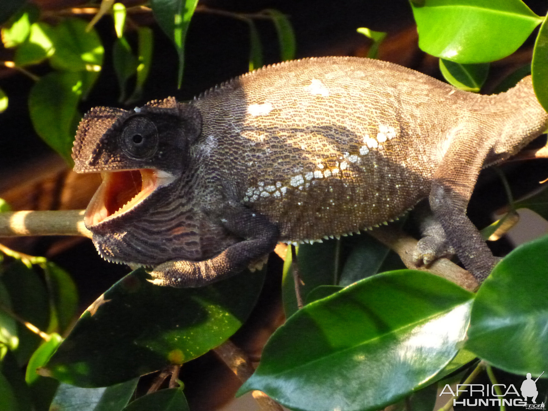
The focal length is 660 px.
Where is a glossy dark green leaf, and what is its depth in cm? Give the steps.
Location: (151, 328)
Edge pixels: (47, 366), (261, 287)
Apparent span = √((261 - 47)² + (366 - 287)²) = 228 px
Actual span ≈ 5.8 cm
Distance = focal length × actual span / apparent span = 660 × 5.8 / 228 = 16.8 cm
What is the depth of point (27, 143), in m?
0.224
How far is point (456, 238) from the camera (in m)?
0.165
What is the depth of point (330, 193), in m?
0.164
